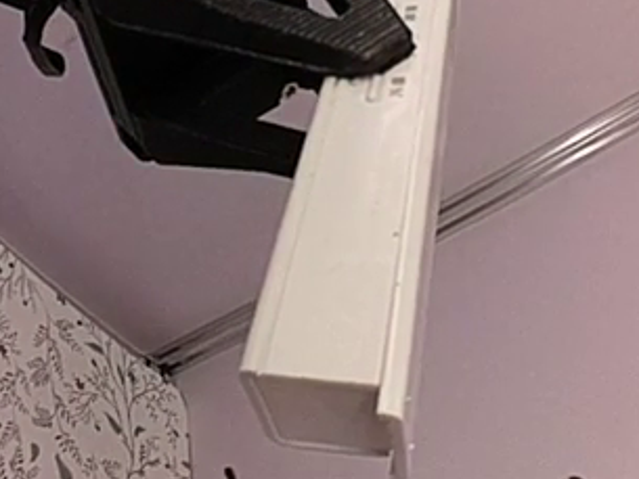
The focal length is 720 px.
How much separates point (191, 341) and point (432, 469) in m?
0.401

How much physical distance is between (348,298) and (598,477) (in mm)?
602

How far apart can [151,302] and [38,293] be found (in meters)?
0.182

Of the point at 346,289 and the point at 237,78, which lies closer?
the point at 346,289

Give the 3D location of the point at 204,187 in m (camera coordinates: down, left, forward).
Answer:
(-0.058, 0.131, 0.806)

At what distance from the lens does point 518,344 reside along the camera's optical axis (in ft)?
2.436

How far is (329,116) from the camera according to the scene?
0.135 m

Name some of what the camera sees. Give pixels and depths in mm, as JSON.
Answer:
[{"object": "remote control", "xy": [367, 218], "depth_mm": 117}]

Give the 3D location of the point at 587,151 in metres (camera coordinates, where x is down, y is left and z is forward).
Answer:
(-0.105, -0.331, 0.836)

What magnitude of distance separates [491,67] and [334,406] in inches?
28.11

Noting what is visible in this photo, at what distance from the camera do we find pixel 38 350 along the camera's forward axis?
72.0 cm

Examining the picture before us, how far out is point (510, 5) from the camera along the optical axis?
0.705 meters

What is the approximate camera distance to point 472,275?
2.721 ft

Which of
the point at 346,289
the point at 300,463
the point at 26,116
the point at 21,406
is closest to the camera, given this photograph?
the point at 346,289

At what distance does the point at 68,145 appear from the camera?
2.416 feet

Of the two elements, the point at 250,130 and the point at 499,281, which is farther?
the point at 499,281

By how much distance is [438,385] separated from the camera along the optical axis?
76.2 cm

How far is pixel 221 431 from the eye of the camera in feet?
2.888
